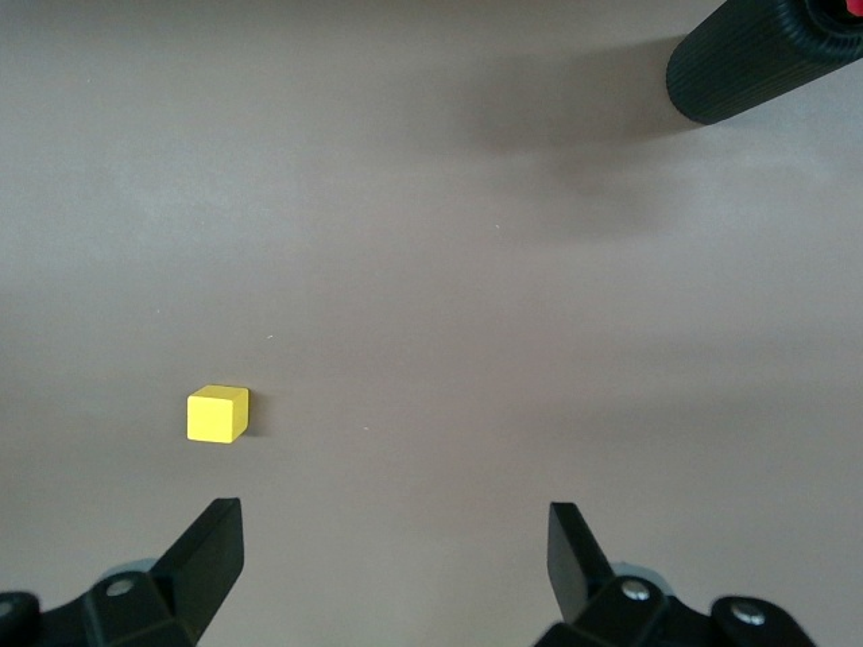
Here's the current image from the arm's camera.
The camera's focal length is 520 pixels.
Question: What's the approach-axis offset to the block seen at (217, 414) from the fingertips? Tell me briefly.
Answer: Around 15.1in forward.

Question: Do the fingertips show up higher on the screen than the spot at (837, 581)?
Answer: Yes.

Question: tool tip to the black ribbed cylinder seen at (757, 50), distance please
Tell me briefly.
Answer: About 17.0in straight-line.

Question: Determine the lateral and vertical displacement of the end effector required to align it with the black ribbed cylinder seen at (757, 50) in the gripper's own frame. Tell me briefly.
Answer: It's 10.1in right and 9.4in up.

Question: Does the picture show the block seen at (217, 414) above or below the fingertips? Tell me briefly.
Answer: The block seen at (217, 414) appears above the fingertips in the picture.

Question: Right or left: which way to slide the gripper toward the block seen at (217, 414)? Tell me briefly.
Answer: My answer: left.

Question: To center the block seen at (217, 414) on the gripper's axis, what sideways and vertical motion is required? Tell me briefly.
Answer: Go 8.5in left and 3.1in down.

